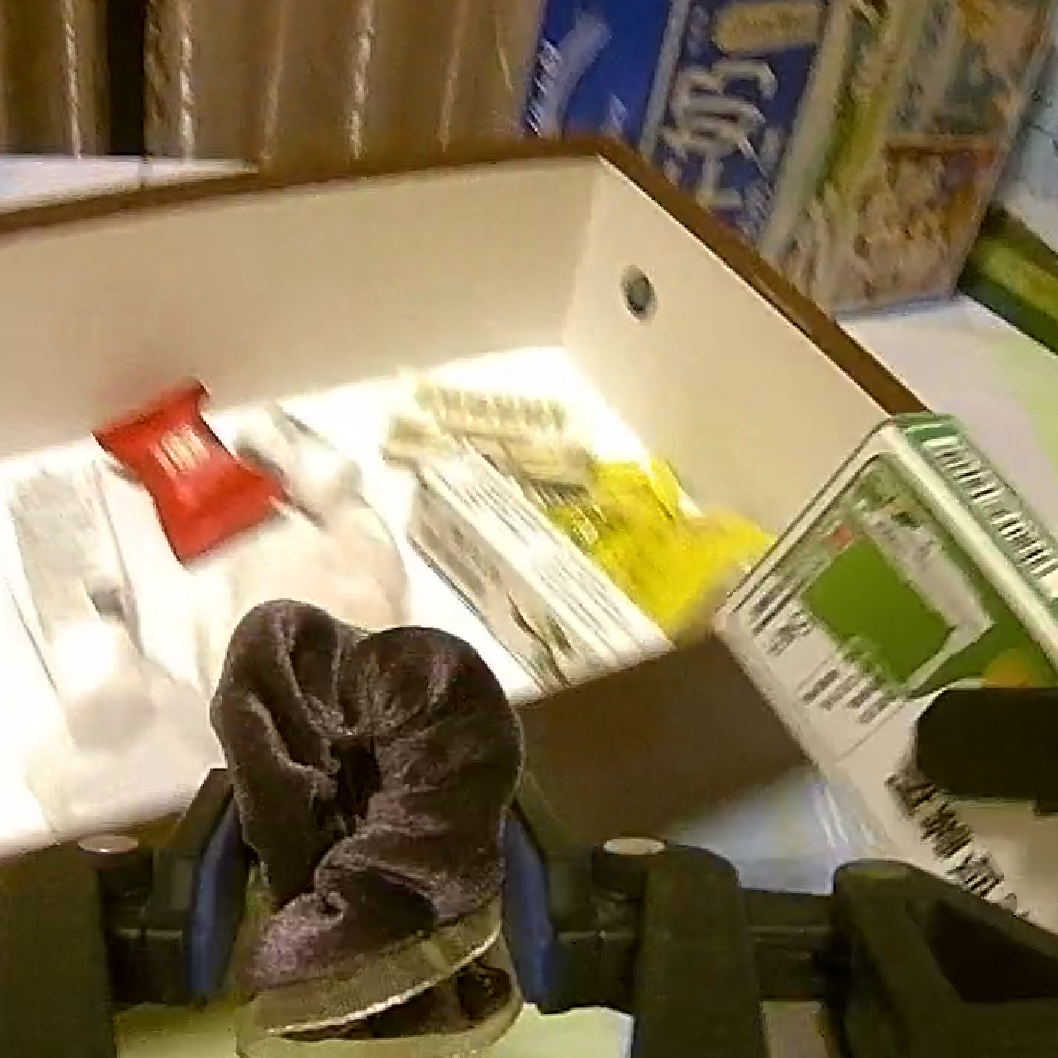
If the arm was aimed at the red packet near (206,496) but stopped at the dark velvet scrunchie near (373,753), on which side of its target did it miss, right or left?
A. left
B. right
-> B. right
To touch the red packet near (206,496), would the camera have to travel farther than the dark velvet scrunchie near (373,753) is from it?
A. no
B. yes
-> B. yes
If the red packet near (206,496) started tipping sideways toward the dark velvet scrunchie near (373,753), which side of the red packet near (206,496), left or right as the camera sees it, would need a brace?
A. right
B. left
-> A. right
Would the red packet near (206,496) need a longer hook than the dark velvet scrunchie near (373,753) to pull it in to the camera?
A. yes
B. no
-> A. yes
